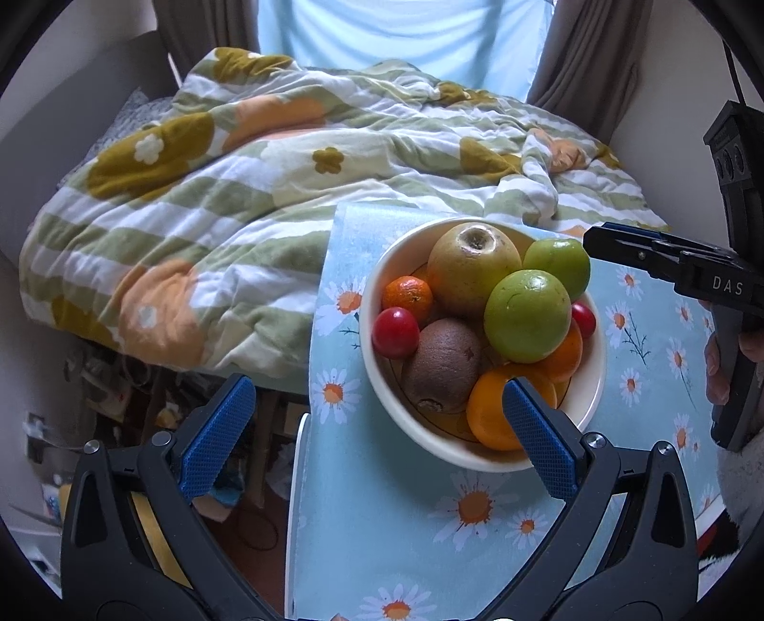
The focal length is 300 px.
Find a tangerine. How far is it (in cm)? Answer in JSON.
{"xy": [407, 292], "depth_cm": 19.6}
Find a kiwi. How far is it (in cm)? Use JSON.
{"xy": [439, 378], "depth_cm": 16.4}
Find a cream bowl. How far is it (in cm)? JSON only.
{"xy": [420, 240], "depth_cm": 22.8}
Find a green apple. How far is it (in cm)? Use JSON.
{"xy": [526, 320], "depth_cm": 13.8}
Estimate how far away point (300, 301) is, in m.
0.41
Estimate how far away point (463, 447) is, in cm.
16.0
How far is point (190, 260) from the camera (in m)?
0.47
